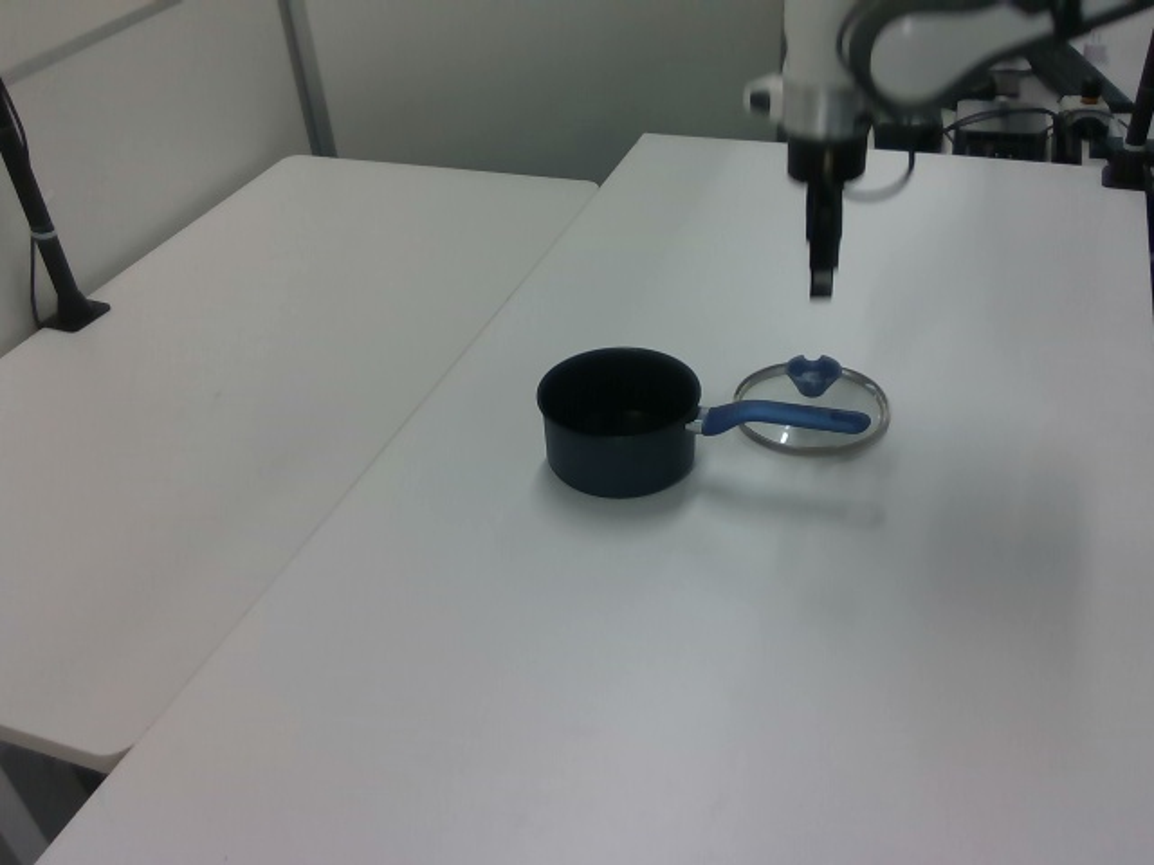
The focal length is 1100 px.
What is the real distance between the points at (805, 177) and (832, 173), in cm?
2.6
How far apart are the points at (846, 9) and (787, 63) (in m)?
0.080
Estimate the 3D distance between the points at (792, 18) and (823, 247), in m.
0.209
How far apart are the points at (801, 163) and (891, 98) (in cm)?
16.8
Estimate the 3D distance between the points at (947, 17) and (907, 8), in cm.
3.1
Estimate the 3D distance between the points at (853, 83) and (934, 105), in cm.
11.9
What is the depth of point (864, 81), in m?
0.892
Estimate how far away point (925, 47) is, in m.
0.848
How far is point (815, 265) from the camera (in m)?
1.058
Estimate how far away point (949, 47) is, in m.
0.845
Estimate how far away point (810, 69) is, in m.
0.981
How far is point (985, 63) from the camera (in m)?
0.851
